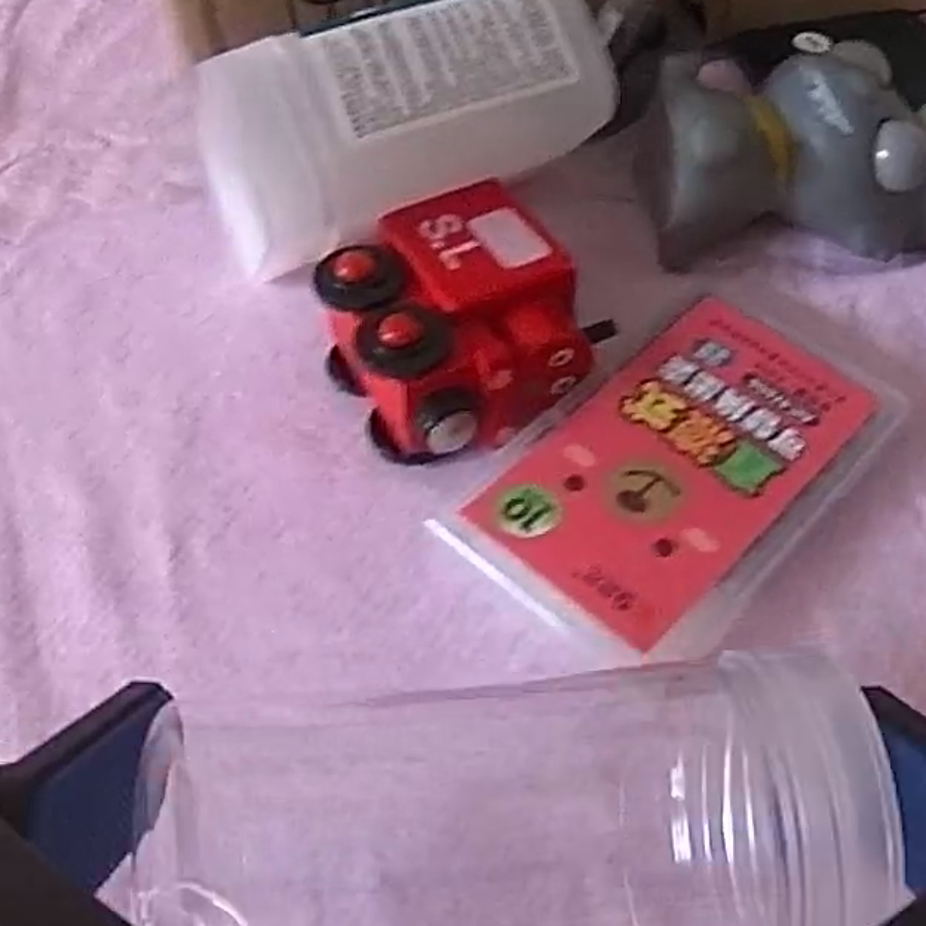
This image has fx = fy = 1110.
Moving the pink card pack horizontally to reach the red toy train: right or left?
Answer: Left
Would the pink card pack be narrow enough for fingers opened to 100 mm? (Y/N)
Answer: Y
